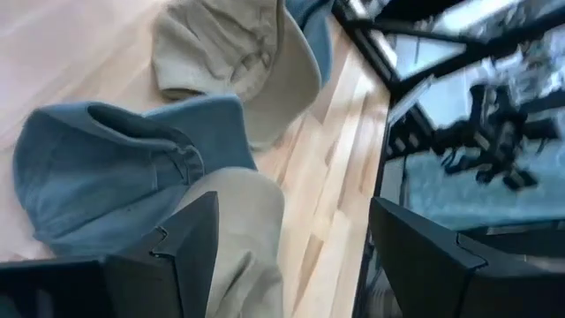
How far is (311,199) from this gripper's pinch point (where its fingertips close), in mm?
374

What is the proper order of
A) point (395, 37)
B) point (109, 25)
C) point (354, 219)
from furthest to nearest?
point (395, 37) > point (354, 219) > point (109, 25)

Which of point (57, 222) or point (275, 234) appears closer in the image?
point (57, 222)

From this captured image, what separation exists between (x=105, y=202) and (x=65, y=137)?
0.214 ft

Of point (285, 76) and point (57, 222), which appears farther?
point (285, 76)

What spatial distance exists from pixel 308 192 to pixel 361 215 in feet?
0.515

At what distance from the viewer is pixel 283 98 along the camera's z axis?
0.430 meters

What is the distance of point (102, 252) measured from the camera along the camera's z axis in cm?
25.2

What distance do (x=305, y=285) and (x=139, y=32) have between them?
406 millimetres

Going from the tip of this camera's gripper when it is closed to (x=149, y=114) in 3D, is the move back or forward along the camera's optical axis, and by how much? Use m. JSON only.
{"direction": "forward", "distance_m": 0.139}

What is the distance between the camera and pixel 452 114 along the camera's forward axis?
93.6cm

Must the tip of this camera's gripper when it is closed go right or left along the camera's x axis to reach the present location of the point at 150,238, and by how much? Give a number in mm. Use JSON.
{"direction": "left", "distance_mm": 42}

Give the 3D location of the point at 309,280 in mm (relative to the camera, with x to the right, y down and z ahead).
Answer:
(38, 179, 431)

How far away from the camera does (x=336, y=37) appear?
2.264 ft

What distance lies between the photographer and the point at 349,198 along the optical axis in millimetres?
556

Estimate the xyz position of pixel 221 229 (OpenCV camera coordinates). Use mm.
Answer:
(-65, 69, 293)

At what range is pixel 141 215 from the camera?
0.918 feet

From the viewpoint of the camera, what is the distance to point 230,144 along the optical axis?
1.192 feet

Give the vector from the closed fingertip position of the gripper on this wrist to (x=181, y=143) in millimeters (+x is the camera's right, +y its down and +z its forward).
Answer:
(-117, -38, 188)

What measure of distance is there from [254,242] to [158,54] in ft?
0.819

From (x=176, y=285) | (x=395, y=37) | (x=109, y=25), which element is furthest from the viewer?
(x=395, y=37)

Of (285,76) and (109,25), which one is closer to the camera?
(109,25)

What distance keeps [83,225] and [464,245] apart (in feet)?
0.919

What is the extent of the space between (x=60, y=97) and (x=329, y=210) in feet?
1.326

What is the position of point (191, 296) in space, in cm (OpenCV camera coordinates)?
(-2.4, 3.5, 7.3)

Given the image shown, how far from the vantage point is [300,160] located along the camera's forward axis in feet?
1.586

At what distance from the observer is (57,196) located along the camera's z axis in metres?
0.233
